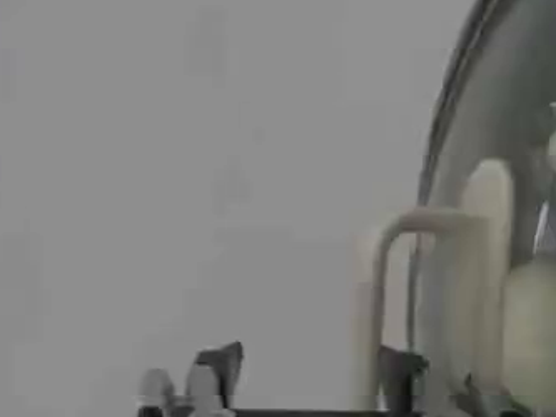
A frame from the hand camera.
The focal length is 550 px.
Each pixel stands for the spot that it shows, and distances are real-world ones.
1. how far apart point column 45, row 299 and point column 0, row 372
No need to be exact.
roughly 8 cm
2. Camera-to-point column 45, row 299 range? No need to be exact.
About 52 cm from the camera.
3. What depth does the camera see point column 82, row 401 at? No need to be exact.
I'd estimate 52 cm.
4. Estimate how far from the lens point column 162, row 172 is. No need to be exact.
It's about 53 cm away.
5. Estimate the camera's range to point column 313, row 47. No need to be exact.
Approximately 54 cm.
6. Report the depth value at point column 0, row 372. No need to be exact.
The depth is 52 cm.
